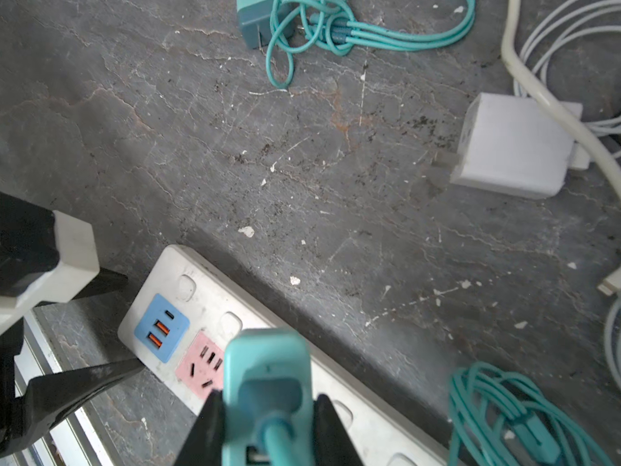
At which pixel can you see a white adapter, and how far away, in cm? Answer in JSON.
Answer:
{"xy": [509, 151], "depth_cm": 19.1}

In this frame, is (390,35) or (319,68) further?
(319,68)

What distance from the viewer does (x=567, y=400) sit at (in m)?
0.199

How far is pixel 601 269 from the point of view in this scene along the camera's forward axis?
8.10 inches

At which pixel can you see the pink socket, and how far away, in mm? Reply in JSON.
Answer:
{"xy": [197, 364], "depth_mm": 197}

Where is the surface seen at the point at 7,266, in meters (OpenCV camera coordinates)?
(-0.120, 0.013, 0.105)

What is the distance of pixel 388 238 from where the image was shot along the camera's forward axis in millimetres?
222

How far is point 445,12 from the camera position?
237 mm

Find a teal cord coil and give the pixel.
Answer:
[518,427]

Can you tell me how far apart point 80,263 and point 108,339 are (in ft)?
0.486

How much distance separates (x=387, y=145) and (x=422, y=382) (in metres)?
0.154

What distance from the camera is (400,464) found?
0.177 metres

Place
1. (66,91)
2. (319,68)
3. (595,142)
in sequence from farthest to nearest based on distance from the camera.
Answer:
1. (66,91)
2. (319,68)
3. (595,142)

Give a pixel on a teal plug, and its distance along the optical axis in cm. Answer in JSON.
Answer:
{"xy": [266, 375], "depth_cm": 8.5}

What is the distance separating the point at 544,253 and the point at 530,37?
0.433ft

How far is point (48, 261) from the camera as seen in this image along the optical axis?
0.378 ft

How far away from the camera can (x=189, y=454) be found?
0.064 m

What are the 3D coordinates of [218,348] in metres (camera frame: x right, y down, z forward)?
(-0.062, 0.073, 0.197)

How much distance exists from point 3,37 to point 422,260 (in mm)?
484

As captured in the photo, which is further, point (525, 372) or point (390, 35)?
point (390, 35)

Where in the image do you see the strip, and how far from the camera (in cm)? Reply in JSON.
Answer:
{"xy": [256, 310], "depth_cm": 19.9}

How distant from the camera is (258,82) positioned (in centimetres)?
25.0
